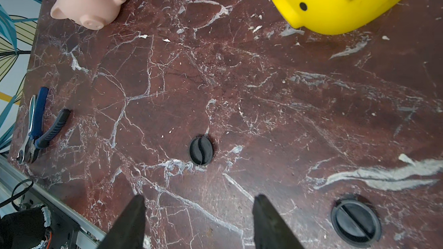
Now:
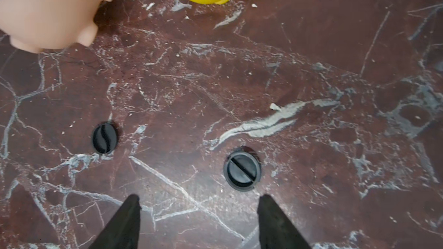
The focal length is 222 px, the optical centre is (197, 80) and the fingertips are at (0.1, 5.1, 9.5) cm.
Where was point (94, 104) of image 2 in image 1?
[192, 115]
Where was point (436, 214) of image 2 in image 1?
out of view
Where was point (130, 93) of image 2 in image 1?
[228, 111]
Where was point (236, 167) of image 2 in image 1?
[347, 216]
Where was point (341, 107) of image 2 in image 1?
out of view
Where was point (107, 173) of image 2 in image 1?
[199, 184]
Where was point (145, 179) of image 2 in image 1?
[237, 199]
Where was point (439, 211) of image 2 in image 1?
out of view
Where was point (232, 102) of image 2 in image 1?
[347, 143]
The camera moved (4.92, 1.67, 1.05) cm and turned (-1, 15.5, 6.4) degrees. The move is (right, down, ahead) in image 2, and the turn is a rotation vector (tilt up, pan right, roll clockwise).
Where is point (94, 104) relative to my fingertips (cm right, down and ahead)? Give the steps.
Match in image 1: (192, 115)
Lens distortion: small
Without the rotation = (192, 115) rotated by (1, -15.5, -6.4) degrees = (134, 116)
Parallax in x = 134 − 94 = 40 px
Pixels from centre = 134 − 197 = -63 px
Depth = (focal length × move right − pixels from centre × move ahead) / parallax = (222 × 4.92 − (-63) × 1.05) / 40 = (1092.24 − (-66.15)) / 40 = 1158.39 / 40 = 29.0 cm
Right of the camera ≈ -13.5 cm
Down from the camera ≈ 2.9 cm
Offset = (right, down, depth) − fingertips = (-13.5, 2.9, 29.0) − (0.1, 5.1, 9.5) = (-13.6, -2.2, 19.5) cm
Would the fingertips close on that exact spot? no
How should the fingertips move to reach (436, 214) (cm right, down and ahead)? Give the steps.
Match in image 1: out of view, so can't triangulate
Depth ≈ 17.7 cm
Right of the camera ≈ 19.2 cm
Down from the camera ≈ 10.1 cm
Offset = (right, down, depth) − fingertips = (19.2, 10.1, 17.7) − (0.1, 5.1, 9.5) = (19.1, 5.0, 8.2) cm
Would the fingertips close on that exact spot? no
